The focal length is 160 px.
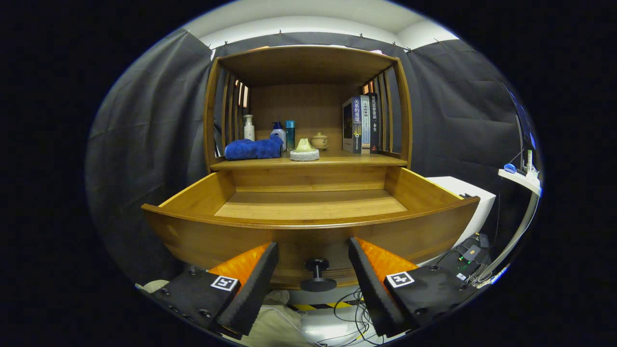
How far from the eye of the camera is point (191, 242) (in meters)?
0.144

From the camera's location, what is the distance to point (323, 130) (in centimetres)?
69.4

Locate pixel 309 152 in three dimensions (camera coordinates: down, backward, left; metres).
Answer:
(-0.080, -0.386, 0.008)

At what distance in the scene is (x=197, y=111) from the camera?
84.4 centimetres

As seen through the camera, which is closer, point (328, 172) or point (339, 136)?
point (328, 172)

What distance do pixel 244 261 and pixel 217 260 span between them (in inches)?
3.98

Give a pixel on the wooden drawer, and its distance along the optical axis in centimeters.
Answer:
(309, 231), 13.8 centimeters

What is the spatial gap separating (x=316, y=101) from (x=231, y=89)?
38.9 cm

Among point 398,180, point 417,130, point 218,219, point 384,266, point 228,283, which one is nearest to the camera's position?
point 228,283

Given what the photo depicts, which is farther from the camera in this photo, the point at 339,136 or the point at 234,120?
the point at 339,136

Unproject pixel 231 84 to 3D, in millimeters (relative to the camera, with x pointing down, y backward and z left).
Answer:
(-387, -397, 288)

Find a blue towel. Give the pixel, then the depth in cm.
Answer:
(253, 148), 41.6 cm

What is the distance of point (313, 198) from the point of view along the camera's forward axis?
1.455 ft

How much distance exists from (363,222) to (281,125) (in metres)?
0.660

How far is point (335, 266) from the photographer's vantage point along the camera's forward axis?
0.155m

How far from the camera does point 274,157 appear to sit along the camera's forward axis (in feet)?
1.470

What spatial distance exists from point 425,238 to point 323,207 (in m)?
0.270

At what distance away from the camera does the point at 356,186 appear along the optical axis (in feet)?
1.611

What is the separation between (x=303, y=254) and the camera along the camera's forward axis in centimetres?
14.7
